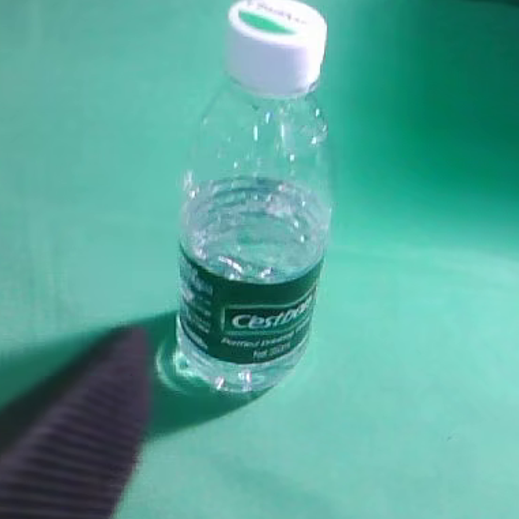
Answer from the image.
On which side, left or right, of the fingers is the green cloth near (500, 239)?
right
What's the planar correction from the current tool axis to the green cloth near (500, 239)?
91 millimetres to the right / 102 millimetres down
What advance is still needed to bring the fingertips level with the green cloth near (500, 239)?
287 millimetres
